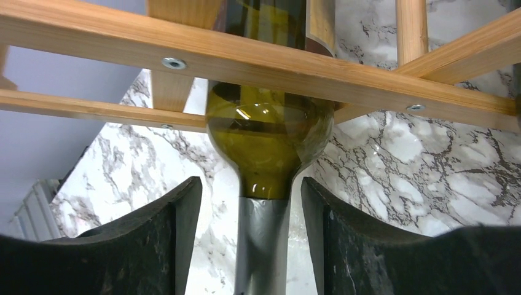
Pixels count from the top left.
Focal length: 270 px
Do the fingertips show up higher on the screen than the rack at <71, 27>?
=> no
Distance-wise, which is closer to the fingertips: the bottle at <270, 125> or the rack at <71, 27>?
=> the bottle
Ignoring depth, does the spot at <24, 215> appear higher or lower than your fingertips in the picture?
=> lower
